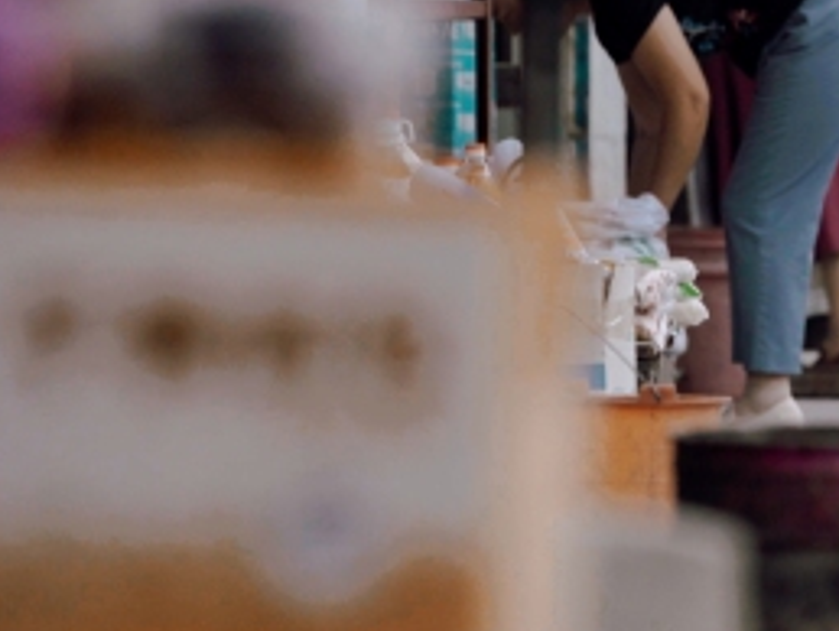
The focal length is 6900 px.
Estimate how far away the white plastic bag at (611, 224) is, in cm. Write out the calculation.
Edge pixels: (567, 214), (669, 214)
Actual size ≈ 22.4 cm
Size in the image = 669 − 567 = 102 px
Depth = focal length × actual size / size in the image = 6900 × 22.4 / 102 = 1515.3 cm
